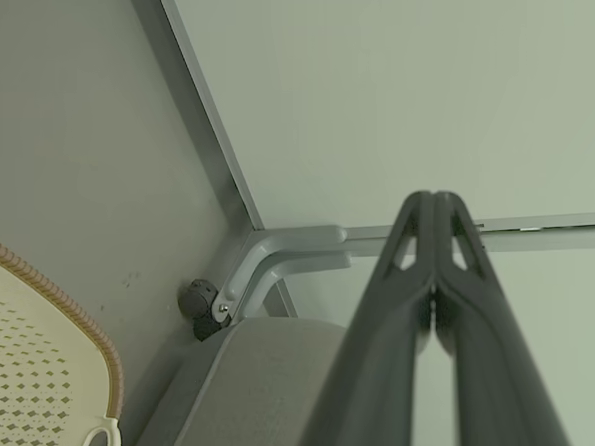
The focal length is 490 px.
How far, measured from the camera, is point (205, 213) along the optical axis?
3.153 ft

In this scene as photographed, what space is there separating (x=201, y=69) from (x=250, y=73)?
7.9 centimetres

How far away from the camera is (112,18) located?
2.486ft

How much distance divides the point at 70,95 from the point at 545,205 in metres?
0.732

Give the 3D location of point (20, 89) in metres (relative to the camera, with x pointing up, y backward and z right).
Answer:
(0.154, -0.629, -0.310)

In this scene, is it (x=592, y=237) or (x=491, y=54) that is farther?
(x=592, y=237)

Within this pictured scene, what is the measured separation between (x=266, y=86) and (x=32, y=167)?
13.09 inches

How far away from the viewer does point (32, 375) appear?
555 millimetres

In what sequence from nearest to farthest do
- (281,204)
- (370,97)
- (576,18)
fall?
(576,18) < (370,97) < (281,204)

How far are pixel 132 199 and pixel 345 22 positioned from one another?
1.329 feet

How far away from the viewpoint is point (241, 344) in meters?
0.780

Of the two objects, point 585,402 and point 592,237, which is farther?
point 585,402

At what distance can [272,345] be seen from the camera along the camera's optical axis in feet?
2.507

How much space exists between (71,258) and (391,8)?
529mm

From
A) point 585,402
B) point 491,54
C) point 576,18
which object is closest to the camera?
point 576,18

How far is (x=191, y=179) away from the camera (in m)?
0.924

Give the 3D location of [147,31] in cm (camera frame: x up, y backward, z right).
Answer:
(30.4, -82.7, -23.3)

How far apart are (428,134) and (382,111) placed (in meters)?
0.084

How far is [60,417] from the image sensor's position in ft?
1.775

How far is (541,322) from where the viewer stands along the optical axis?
97.0cm

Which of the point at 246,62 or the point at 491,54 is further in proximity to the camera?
the point at 246,62

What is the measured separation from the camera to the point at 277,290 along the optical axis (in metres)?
1.079

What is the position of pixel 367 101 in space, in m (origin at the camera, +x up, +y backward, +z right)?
(0.192, -0.764, 0.109)
